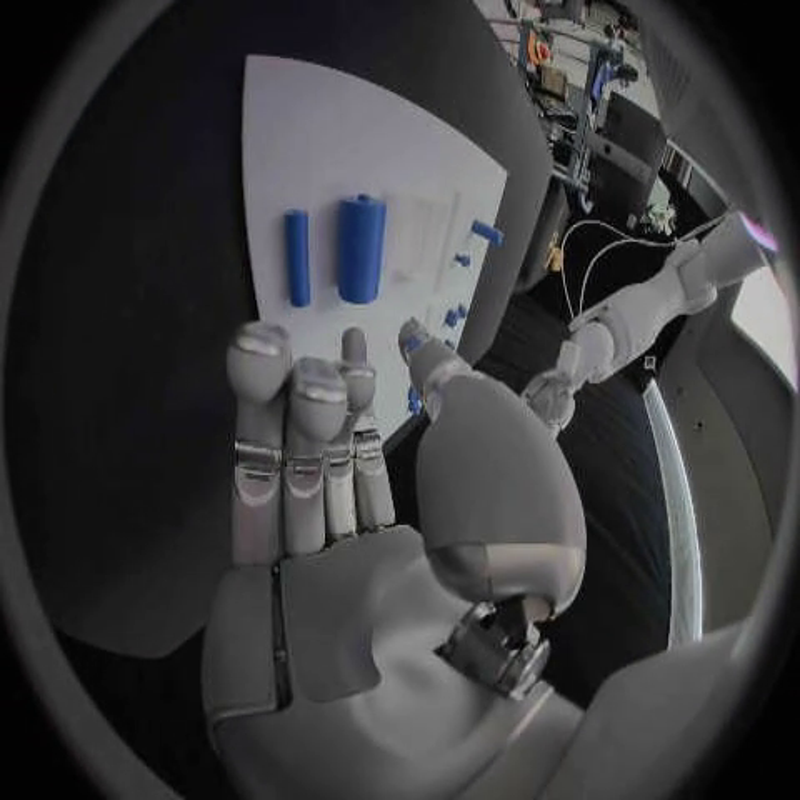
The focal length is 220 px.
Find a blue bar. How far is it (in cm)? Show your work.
Position in the image: (295, 220)
Edge pixels: (296, 210), (298, 305)
Size in pixels = √((298 - 296)² + (305 - 210)²) = 95 px
True size ≈ 4.7 cm
Distance = focal length × true size / size in pixels = 220 × 4.7 / 95 = 10.9 cm
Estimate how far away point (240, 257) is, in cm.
10.5
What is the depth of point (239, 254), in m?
0.103
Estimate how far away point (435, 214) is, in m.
0.205
